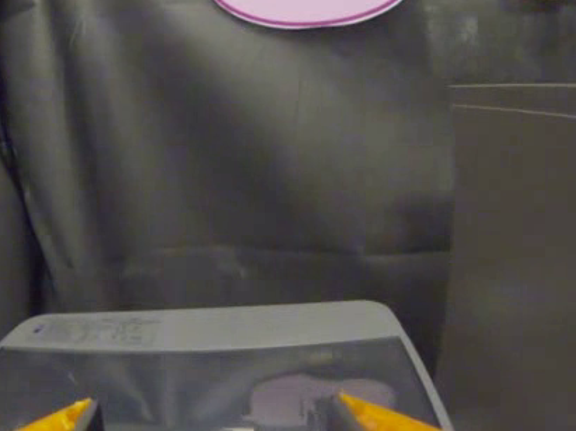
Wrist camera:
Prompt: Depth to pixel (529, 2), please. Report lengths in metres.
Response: 0.405 metres

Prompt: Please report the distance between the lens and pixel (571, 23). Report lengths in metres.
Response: 0.403 metres

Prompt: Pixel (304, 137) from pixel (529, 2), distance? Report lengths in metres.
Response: 0.318 metres

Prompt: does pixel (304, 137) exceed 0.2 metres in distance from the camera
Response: yes

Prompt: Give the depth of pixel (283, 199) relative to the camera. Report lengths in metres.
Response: 0.444 metres

